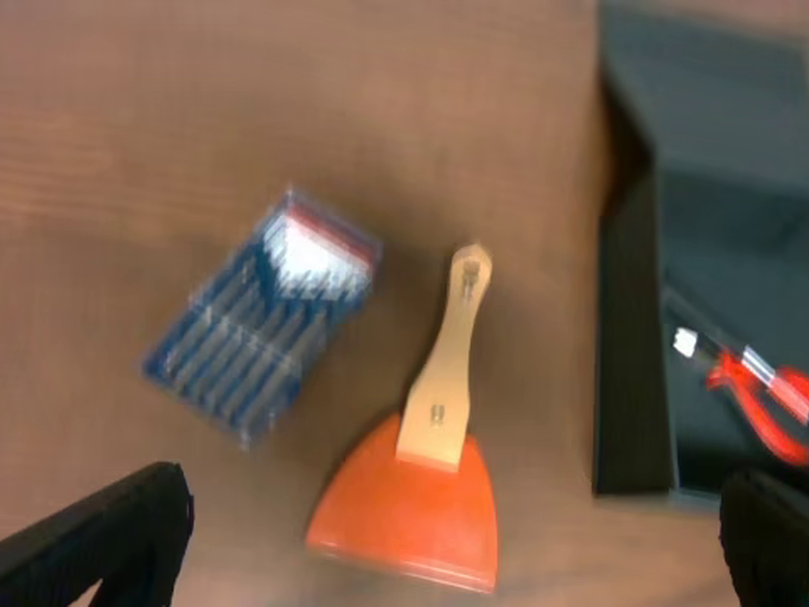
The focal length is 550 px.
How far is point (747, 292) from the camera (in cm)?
37.0
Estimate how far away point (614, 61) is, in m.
0.428
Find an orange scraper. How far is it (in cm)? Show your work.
Pixel: (403, 520)
Opposite edges: (398, 568), (482, 248)
Apparent size = √((482 − 398)² + (568 − 248)²) = 331 px
Real size ≈ 18.0 cm
Depth = focal length × real size / apparent size = 550 × 18.0 / 331 = 29.9 cm
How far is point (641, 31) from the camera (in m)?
0.453
